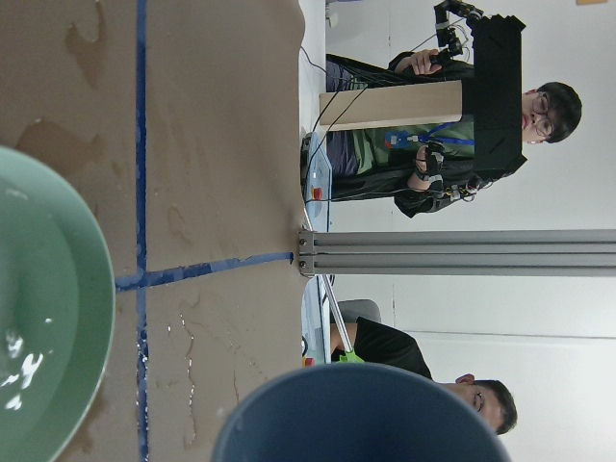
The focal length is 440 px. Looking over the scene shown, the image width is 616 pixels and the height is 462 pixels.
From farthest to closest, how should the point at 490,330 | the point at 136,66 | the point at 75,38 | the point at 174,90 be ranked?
1. the point at 490,330
2. the point at 174,90
3. the point at 136,66
4. the point at 75,38

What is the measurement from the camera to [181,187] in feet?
1.139

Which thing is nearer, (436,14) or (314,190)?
(314,190)

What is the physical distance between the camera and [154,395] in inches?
12.12

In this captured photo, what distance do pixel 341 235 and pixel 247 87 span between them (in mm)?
254

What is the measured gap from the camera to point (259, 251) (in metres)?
0.510

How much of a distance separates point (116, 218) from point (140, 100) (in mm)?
84

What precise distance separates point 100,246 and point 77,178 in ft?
0.221

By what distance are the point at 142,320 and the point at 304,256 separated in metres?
0.374

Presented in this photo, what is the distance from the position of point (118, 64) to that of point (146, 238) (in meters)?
0.112

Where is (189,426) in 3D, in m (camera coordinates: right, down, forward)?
(-0.095, 0.156, 0.352)

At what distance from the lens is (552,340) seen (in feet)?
7.846

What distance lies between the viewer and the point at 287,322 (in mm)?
613

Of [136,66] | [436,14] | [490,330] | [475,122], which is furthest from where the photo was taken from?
[490,330]

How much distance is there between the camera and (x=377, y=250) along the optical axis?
2.058 feet

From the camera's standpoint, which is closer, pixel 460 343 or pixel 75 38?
pixel 75 38

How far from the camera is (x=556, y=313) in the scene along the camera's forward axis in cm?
238.3

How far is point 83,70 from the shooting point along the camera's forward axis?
0.247m

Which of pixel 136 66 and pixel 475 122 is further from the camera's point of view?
pixel 475 122

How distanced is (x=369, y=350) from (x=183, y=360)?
4.217 feet

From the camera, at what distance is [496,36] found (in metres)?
1.204

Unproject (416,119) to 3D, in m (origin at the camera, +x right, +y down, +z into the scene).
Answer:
(0.305, -0.312, 1.268)

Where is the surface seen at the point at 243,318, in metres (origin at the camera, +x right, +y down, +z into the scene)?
(-0.068, 0.093, 0.466)
